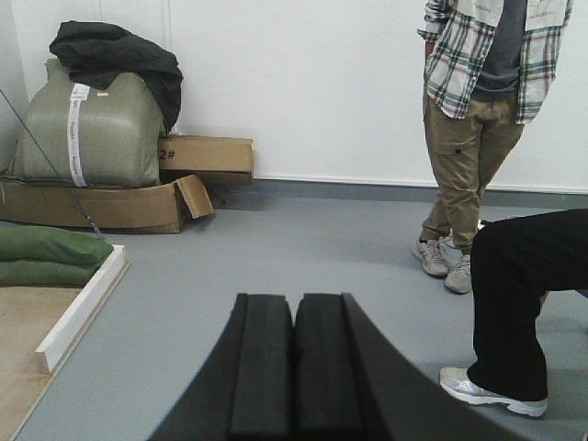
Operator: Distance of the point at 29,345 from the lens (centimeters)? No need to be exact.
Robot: It's about 144 centimeters away.
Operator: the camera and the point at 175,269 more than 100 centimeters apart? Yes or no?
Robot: yes
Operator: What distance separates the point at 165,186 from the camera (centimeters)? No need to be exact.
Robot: About 213 centimeters from the camera.
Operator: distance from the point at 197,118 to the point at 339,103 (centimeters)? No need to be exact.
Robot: About 81 centimeters, straight-line.
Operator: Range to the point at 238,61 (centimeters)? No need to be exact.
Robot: It's about 247 centimeters away.
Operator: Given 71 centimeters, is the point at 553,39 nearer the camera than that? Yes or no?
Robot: no
